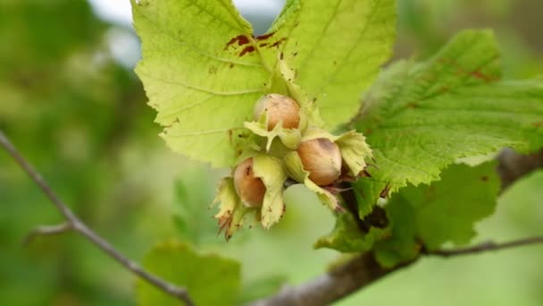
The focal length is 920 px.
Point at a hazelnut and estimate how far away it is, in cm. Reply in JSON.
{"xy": [248, 184], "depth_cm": 30.7}
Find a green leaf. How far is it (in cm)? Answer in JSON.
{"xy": [439, 211], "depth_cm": 38.1}
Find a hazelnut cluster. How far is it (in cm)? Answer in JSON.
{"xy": [285, 162], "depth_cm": 31.2}
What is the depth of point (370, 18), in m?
0.336
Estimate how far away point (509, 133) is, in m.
0.346
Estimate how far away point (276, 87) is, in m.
0.324
